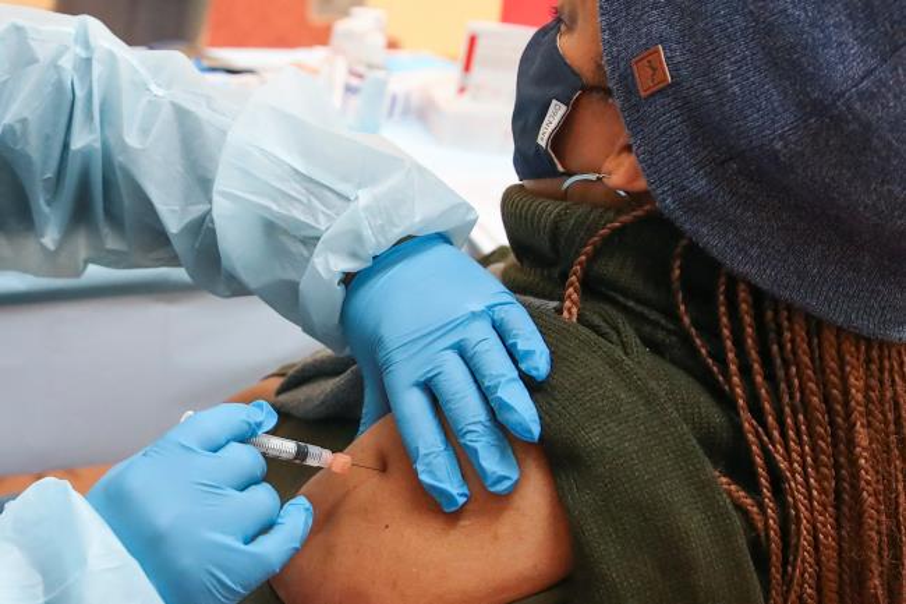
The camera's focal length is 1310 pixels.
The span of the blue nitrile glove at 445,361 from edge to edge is 12 cm.
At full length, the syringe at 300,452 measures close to 13 cm.
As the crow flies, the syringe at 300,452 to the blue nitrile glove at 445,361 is 11 cm.
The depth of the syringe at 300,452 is 82 cm.
